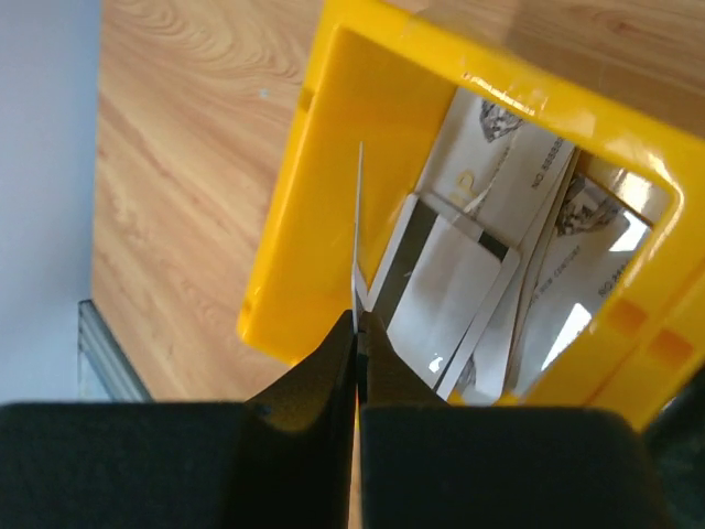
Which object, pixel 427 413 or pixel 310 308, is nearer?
pixel 427 413

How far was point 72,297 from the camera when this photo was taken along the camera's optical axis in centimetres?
64.2

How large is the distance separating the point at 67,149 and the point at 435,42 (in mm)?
548

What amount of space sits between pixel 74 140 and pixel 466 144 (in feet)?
1.671

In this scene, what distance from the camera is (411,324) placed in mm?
215

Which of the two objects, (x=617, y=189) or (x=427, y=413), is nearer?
(x=427, y=413)

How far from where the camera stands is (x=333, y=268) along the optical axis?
199mm

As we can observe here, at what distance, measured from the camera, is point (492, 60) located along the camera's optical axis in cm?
10.5

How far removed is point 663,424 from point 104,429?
0.164m

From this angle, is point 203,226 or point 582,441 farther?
point 203,226

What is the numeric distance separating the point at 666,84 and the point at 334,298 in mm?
148

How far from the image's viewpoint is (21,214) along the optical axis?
54.8cm

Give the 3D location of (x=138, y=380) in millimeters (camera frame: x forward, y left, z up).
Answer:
(542, 238, -129)

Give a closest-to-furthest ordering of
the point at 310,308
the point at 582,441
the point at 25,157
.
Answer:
the point at 582,441 → the point at 310,308 → the point at 25,157

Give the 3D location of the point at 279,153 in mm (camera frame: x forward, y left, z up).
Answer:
(295, 45, 68)

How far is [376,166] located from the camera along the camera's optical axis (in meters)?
0.180

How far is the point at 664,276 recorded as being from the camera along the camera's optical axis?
3.39 inches

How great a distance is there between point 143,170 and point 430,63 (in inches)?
15.46

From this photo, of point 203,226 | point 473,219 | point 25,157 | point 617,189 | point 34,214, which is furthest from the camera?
point 34,214

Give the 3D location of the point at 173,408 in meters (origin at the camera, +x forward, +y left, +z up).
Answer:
(0.035, 0.013, -0.010)

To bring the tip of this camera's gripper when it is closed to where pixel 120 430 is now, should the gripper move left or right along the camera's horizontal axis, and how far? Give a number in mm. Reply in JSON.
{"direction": "left", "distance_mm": 20}

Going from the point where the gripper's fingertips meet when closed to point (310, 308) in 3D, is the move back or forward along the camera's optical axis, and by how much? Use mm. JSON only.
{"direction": "forward", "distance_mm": 58}

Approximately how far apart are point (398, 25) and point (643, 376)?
0.101 m

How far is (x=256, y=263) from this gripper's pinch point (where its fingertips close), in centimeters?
5.6

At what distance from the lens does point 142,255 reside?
1.571ft

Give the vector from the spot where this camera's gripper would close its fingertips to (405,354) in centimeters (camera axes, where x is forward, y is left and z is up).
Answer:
(7.1, -2.2, -2.3)

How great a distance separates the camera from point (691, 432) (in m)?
0.138
